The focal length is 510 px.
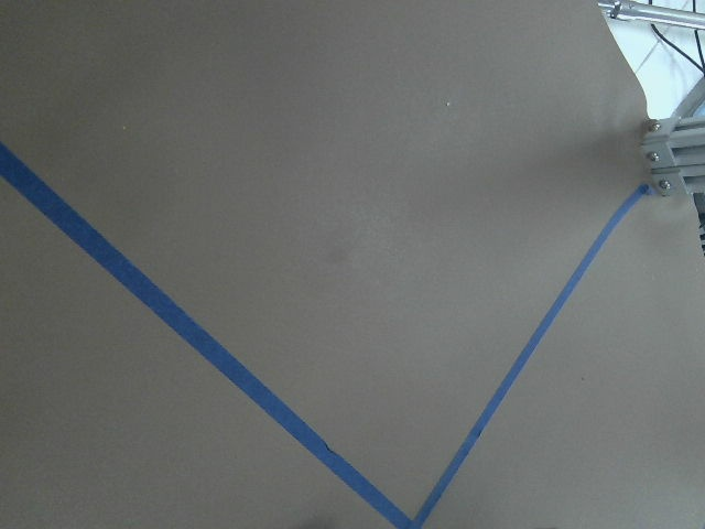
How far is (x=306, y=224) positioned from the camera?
29.7 cm

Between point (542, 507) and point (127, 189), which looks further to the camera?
point (542, 507)

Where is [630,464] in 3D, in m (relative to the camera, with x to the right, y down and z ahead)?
(0.267, 0.190, 0.489)

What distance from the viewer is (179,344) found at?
265 mm

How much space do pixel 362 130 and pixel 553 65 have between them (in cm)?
18.4

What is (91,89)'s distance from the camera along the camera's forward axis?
0.24 m

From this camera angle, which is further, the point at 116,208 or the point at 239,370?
the point at 239,370

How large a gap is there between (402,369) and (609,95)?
0.30m

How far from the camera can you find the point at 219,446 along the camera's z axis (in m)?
0.28

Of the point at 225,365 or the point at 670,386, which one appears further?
the point at 670,386

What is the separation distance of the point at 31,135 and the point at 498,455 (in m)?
0.37

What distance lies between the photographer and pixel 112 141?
242 mm

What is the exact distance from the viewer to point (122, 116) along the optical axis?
0.799 ft

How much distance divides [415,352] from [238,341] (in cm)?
12.4

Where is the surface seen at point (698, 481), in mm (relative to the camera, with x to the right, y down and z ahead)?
(385, 238, 563)

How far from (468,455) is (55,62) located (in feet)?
1.15

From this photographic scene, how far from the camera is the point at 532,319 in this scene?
40.2 centimetres

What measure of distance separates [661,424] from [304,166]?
459 millimetres

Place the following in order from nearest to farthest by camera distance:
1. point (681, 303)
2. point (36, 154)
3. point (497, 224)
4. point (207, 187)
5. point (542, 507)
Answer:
1. point (36, 154)
2. point (207, 187)
3. point (497, 224)
4. point (542, 507)
5. point (681, 303)

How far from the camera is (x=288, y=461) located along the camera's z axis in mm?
302

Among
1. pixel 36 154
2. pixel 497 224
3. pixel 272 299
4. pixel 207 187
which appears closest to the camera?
pixel 36 154

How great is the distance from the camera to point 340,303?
0.31 meters

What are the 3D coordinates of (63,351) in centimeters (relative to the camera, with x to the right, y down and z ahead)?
(-13.5, 3.9, 23.8)
